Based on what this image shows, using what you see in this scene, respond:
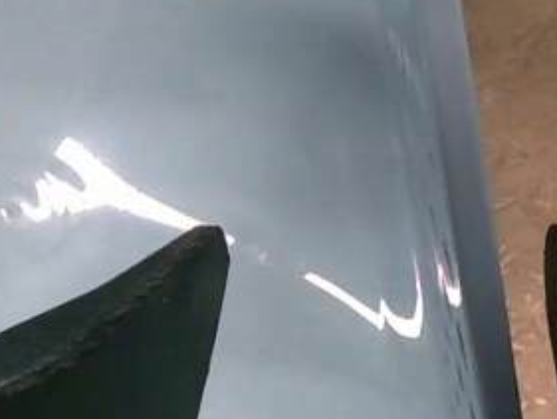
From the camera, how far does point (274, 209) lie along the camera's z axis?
19.6 centimetres

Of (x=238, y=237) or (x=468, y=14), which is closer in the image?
(x=468, y=14)

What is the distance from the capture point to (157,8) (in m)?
0.181

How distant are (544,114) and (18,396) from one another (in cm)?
13.9

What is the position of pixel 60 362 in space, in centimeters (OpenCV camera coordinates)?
(-2.2, 1.6, 8.9)

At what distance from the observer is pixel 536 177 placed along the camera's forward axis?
18.6 centimetres

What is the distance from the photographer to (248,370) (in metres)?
0.213

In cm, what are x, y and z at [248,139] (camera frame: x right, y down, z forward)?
(-0.7, -1.7, 19.0)

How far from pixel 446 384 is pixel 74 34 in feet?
0.422

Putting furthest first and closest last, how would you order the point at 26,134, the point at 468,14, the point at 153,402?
1. the point at 26,134
2. the point at 468,14
3. the point at 153,402

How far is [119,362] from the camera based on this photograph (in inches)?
4.04

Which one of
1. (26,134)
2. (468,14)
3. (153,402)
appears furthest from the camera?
(26,134)

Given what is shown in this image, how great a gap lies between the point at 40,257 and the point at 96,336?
11.5cm

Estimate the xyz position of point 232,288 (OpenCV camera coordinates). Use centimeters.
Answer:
(-1.1, 2.0, 20.5)

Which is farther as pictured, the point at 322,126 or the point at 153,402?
the point at 322,126

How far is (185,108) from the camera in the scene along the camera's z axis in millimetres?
189

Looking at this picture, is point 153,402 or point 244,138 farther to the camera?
point 244,138

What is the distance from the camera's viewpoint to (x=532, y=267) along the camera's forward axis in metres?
0.195

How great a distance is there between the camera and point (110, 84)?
18.9cm

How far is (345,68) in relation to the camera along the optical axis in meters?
0.181

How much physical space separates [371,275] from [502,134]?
4.9cm

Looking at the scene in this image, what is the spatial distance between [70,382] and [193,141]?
10.8 centimetres

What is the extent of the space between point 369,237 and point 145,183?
0.184 feet
